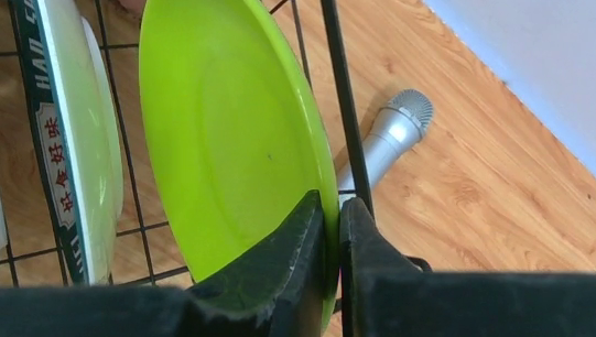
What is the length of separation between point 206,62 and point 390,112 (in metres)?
0.26

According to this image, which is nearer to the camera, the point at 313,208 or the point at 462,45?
the point at 313,208

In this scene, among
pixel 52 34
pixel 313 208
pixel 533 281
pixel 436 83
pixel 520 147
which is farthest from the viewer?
pixel 520 147

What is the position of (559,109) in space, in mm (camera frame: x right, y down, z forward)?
(313, -70, 530)

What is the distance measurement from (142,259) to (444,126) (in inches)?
12.55

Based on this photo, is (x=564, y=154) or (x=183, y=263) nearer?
(x=183, y=263)

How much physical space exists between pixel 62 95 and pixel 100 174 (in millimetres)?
34

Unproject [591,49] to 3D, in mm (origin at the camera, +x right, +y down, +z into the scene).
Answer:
(291, -118, 432)

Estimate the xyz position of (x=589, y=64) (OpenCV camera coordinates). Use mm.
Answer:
(300, -107, 449)

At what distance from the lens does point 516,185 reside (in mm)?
529

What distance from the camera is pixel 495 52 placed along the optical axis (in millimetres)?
510

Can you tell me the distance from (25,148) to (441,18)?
40.5 centimetres

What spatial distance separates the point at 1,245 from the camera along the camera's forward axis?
0.23m

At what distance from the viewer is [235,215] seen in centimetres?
20.9

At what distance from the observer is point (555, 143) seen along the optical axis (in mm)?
561

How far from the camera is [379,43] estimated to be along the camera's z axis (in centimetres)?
46.7

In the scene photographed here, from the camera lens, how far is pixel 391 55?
0.47 metres

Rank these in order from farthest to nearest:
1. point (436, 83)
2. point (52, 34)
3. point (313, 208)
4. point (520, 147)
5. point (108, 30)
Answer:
point (520, 147)
point (436, 83)
point (108, 30)
point (52, 34)
point (313, 208)

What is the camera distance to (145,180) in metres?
0.37

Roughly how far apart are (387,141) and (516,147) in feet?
0.69

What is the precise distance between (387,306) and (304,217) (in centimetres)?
8.4

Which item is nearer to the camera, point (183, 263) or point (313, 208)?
point (313, 208)

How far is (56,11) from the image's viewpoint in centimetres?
18.6
